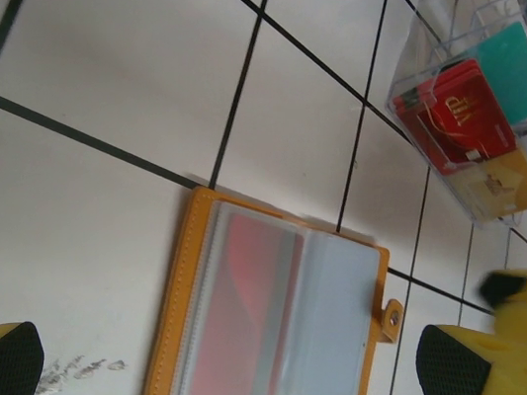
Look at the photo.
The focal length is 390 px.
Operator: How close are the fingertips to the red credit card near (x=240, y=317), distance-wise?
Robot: 3.6 in
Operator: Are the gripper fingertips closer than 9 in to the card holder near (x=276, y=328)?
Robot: yes
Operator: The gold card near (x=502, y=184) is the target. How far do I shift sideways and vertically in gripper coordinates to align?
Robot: 9.1 in right, then 2.3 in down
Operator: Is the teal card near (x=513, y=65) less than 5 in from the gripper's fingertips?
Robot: no
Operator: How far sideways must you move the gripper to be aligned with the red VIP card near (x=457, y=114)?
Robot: 6.4 in right
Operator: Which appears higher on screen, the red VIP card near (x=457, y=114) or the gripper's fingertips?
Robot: the red VIP card near (x=457, y=114)
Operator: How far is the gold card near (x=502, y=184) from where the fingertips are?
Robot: 13.0 in
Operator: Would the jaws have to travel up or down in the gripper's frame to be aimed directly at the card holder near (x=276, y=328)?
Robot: down
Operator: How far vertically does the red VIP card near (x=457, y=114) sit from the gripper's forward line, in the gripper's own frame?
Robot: 0.2 in up
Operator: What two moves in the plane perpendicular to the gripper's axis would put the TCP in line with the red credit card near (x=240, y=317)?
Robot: 0.2 in right, then 2.3 in down
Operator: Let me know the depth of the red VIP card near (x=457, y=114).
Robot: 10.7 in
